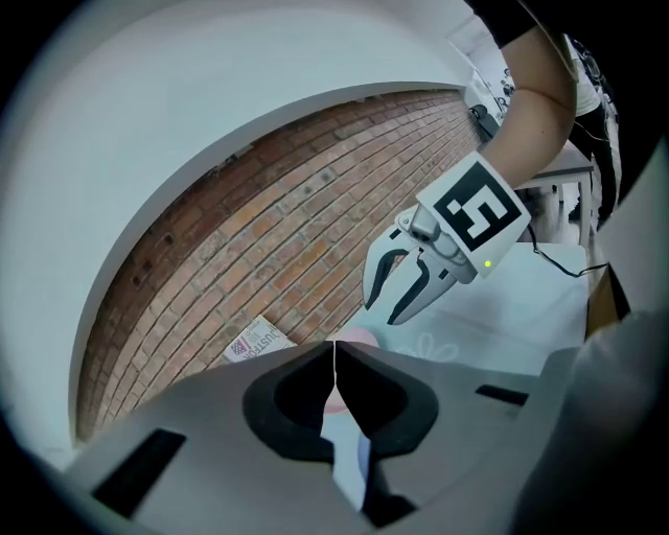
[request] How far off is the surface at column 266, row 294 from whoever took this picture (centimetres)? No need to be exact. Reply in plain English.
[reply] Maybe 51 centimetres.
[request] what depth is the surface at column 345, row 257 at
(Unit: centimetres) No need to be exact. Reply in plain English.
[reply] I'd say 61 centimetres.
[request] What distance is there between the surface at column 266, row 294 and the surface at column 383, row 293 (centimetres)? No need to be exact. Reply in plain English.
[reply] Looks like 44 centimetres.
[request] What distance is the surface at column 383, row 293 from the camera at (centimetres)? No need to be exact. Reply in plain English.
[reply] The surface at column 383, row 293 sits about 60 centimetres away.
